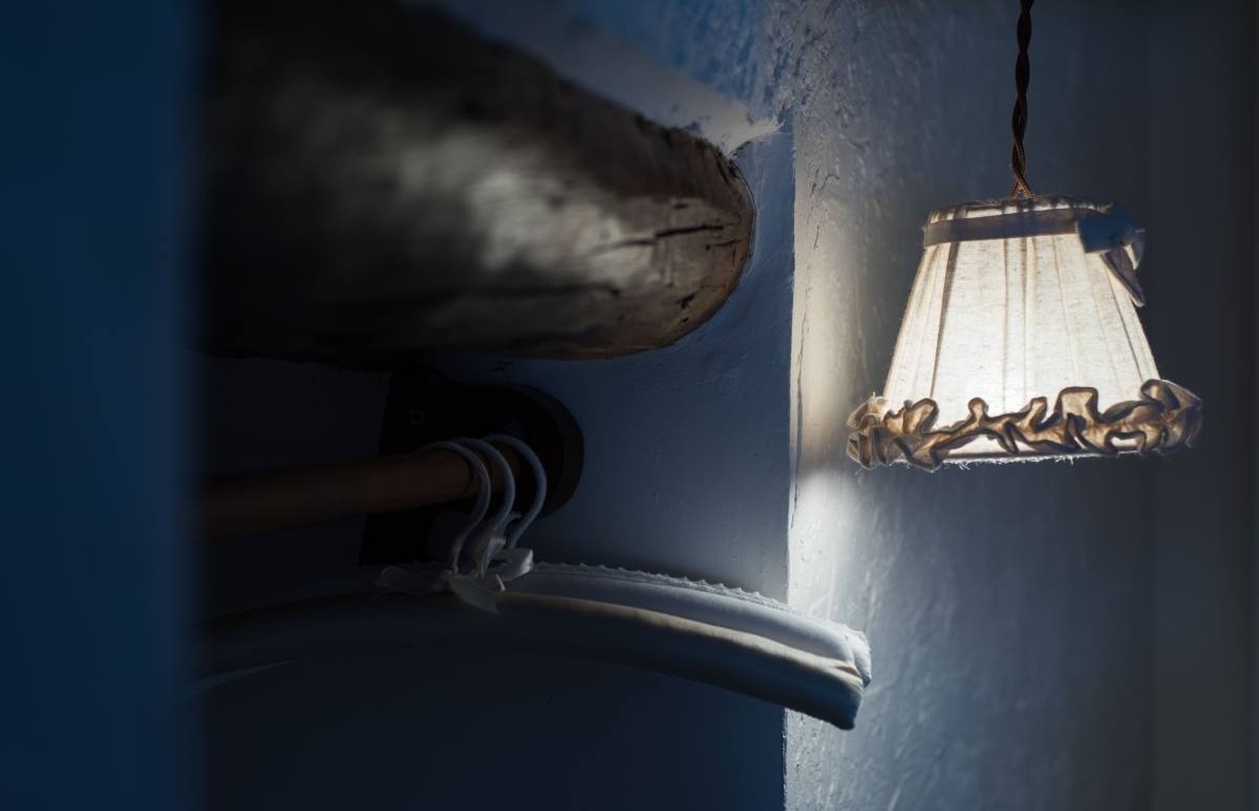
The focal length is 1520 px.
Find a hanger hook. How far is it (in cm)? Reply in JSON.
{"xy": [536, 491], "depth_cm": 89.3}
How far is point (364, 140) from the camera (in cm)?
55.1
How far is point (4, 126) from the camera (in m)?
0.446
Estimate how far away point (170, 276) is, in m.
0.465
